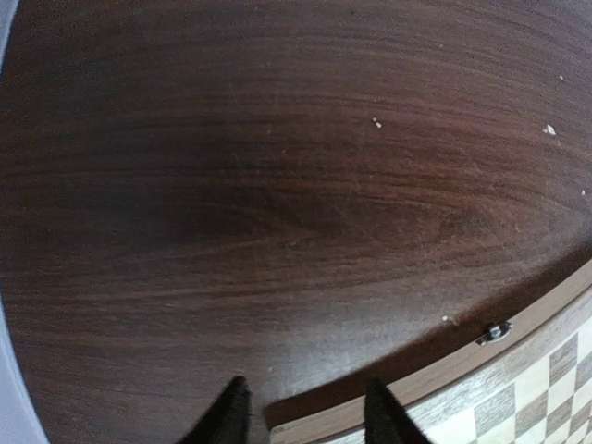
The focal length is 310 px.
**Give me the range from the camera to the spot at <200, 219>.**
around 14.1 centimetres

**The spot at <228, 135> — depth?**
around 13.8 centimetres

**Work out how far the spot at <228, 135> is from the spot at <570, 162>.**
around 22.0 centimetres

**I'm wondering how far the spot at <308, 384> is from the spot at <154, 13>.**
around 21.8 centimetres

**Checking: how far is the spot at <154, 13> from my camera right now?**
around 12.6 centimetres

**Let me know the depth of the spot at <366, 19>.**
around 13.7 centimetres

